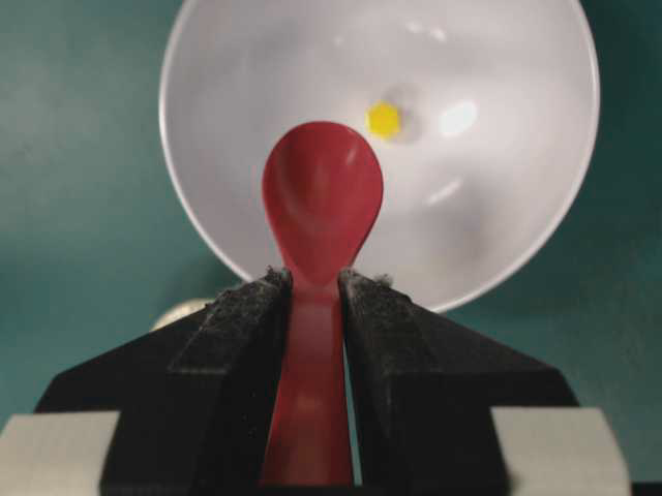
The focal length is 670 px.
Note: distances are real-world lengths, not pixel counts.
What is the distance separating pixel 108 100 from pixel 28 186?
60 mm

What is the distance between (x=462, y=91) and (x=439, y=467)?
0.728 feet

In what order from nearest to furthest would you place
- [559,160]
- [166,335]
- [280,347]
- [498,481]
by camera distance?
1. [498,481]
2. [166,335]
3. [280,347]
4. [559,160]

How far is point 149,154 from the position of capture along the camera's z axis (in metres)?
0.314

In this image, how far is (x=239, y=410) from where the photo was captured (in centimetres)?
9.3

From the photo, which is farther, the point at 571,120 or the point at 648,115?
the point at 648,115

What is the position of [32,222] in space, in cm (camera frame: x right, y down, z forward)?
(-14.5, -1.7, 33.0)

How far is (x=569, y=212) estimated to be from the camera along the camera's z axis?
0.284 m

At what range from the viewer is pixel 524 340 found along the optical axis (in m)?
0.295

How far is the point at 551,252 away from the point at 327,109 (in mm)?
114

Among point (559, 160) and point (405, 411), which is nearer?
point (405, 411)

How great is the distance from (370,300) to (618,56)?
0.208m

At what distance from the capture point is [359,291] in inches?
5.01

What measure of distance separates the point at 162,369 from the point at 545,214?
0.168 meters

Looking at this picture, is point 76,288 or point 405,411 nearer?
point 405,411

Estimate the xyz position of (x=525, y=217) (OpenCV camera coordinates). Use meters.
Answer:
(0.069, -0.014, 0.232)

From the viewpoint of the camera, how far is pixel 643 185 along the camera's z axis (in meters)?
0.278

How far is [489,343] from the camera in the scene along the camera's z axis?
0.096 m

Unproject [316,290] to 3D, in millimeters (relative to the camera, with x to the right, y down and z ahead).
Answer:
(-2, 7, 144)

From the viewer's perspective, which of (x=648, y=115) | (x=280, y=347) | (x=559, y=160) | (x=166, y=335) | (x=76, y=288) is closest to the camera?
(x=166, y=335)

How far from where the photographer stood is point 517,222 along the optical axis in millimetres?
235

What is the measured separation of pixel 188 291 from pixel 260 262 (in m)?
0.090

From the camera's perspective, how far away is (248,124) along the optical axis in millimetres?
269
